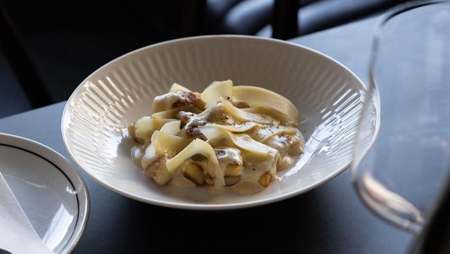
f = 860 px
max-extent winner the pasta dish located at [218, 138] vs the white ceramic bowl located at [196, 71]: the white ceramic bowl
depth reading for the pasta dish located at [218, 138]: 0.636 m
